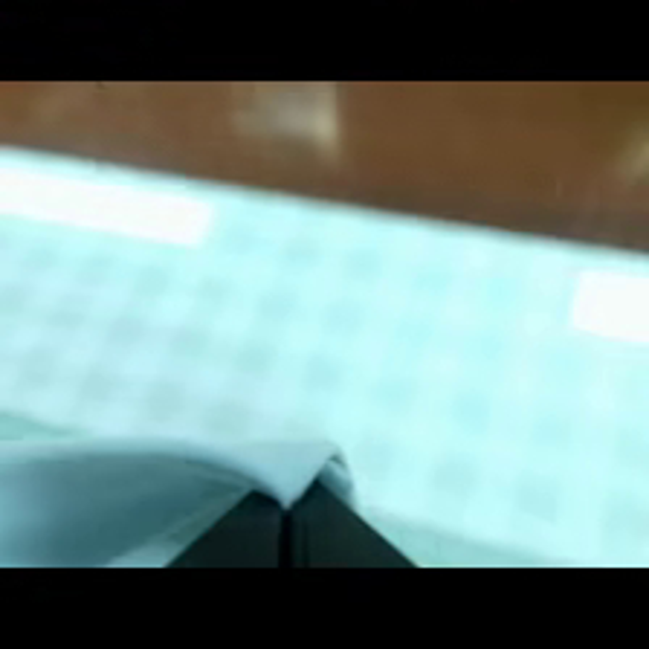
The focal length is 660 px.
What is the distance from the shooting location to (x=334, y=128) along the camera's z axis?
2.991ft

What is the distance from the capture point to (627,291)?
2.377 feet

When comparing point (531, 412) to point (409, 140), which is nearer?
point (531, 412)

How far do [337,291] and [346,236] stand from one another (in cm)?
8.2

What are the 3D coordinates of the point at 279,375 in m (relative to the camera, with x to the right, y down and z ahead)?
(-0.002, 0.015, 0.726)

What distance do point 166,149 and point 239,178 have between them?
0.408 ft

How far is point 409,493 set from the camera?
64.2 cm

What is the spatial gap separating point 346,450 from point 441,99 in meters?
0.533

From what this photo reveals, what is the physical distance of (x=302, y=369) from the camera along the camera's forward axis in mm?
726

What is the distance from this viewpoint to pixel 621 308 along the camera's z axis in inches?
28.19

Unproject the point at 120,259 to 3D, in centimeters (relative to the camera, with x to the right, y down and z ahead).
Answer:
(-20.2, -12.8, 83.4)

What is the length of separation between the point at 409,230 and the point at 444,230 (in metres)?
0.041

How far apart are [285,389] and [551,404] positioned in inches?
10.72

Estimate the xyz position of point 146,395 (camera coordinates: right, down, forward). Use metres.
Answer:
(-0.149, 0.038, 0.733)

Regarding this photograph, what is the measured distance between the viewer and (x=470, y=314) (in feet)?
2.414

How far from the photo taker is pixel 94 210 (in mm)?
880

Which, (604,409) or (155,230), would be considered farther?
(155,230)

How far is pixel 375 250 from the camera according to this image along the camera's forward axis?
794 mm

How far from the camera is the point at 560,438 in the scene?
2.129 ft

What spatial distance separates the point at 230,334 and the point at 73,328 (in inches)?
7.55

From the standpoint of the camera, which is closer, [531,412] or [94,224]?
[531,412]
